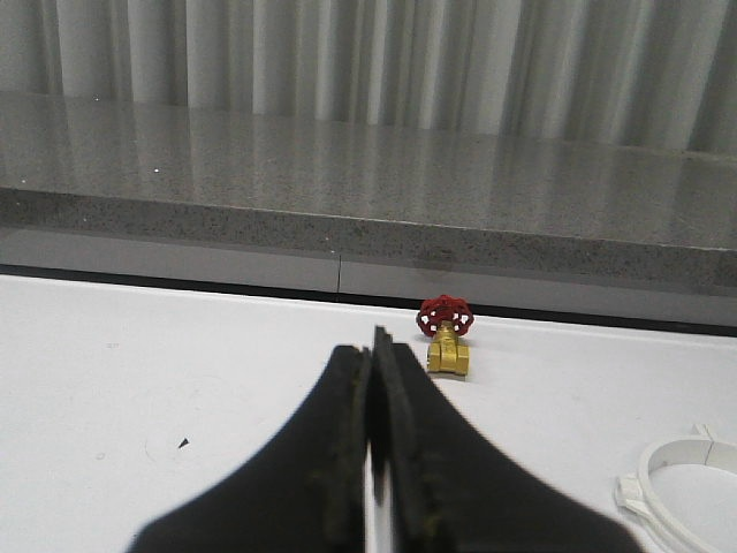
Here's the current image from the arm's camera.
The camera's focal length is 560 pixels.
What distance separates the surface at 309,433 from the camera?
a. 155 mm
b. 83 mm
b

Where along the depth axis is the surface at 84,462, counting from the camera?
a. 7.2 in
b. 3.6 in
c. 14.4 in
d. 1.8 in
c

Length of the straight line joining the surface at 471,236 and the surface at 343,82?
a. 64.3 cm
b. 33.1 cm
a

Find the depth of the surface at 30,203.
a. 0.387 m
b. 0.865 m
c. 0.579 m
c

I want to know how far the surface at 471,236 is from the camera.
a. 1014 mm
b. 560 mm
b

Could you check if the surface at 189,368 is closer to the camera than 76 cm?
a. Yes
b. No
a

